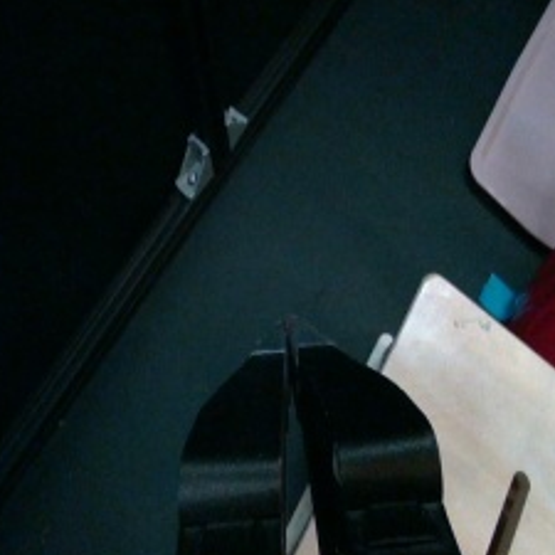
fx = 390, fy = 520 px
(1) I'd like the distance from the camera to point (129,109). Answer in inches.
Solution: 10.7 in
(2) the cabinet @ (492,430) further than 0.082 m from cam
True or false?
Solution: true
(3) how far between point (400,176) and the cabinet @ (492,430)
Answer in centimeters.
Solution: 22.7 cm
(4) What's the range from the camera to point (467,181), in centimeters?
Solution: 37.2 cm
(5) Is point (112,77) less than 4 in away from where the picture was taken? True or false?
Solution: false
